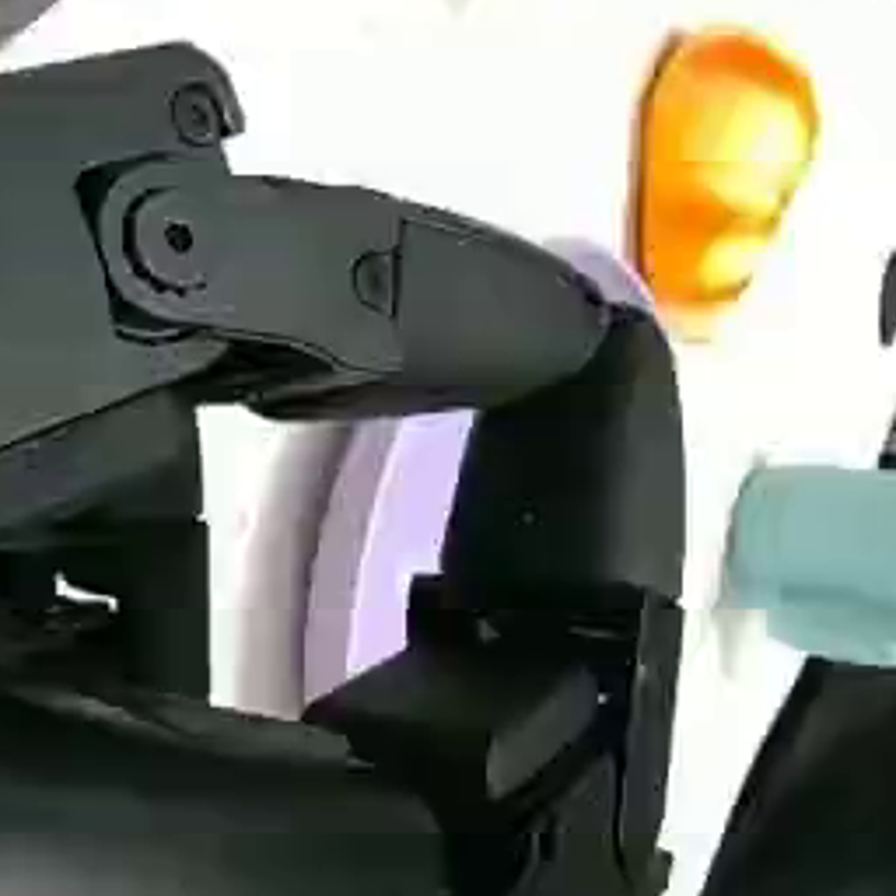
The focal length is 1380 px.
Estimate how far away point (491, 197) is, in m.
0.374
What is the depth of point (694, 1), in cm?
47.6
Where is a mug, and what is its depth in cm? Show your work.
Pixel: (862, 558)
Endpoints: (844, 663), (860, 471)
Apparent span = √((860 − 844)² + (663 − 471)²) = 193 px
Physical span ≈ 8.2 cm
Distance from the camera = focal length × physical span ÷ apparent span = 1380 × 8.2 ÷ 193 = 58.6 cm
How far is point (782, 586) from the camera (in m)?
0.576
